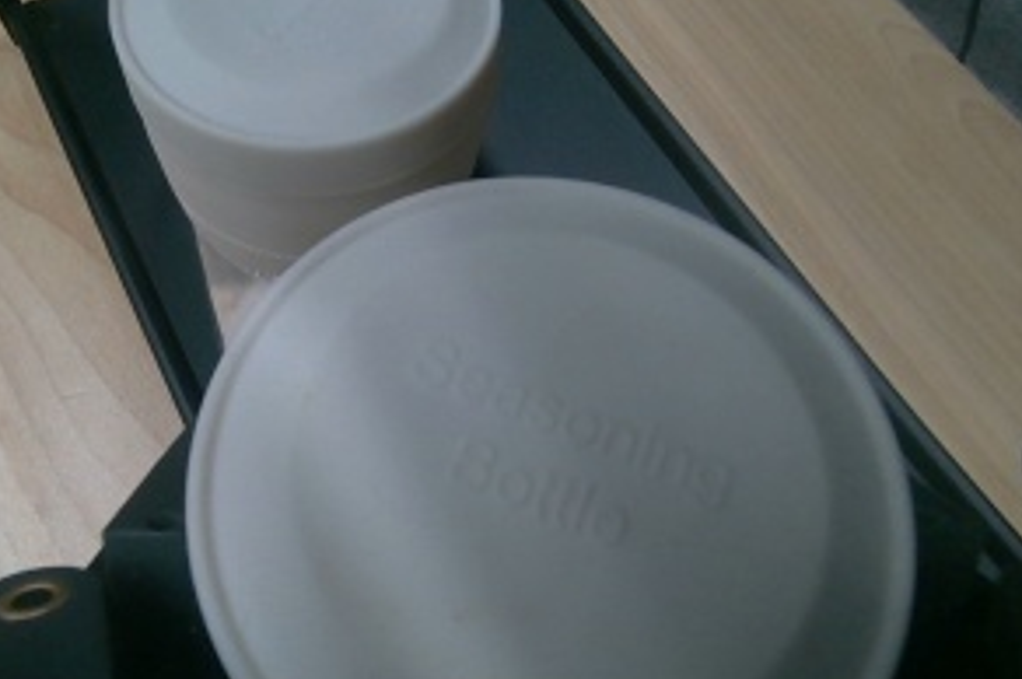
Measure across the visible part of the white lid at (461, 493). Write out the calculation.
True size ~ 6.7 cm
Opposite edges: (187, 493), (908, 493)
Size in pixels = 908 - 187 = 721 px
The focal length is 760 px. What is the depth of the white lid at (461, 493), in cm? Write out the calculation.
Distance = focal length * true size / size in pixels = 760 * 6.7 / 721 = 7.1 cm
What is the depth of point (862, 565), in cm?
6.8
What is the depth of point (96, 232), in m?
0.253
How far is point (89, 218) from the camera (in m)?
0.255
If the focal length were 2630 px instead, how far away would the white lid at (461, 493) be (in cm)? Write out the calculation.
Distance = focal length * true size / size in pixels = 2630 * 6.7 / 721 = 24.4 cm
